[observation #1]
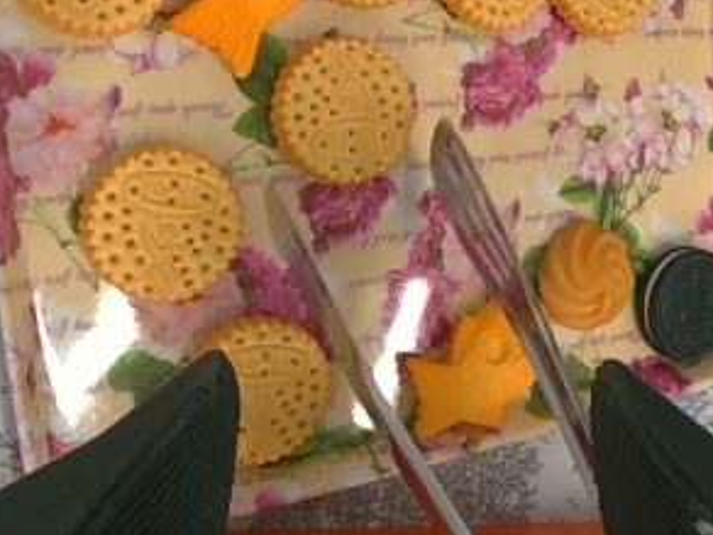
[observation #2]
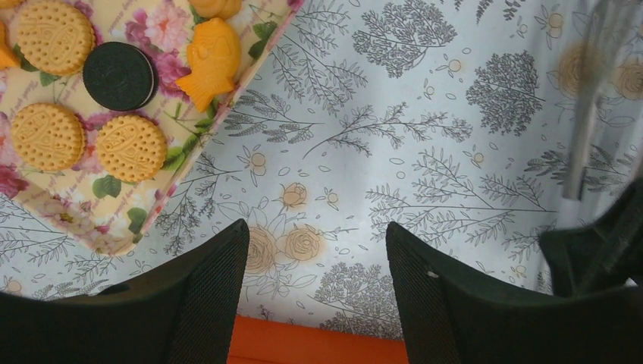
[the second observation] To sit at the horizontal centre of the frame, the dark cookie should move right.
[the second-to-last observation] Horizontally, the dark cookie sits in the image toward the right.
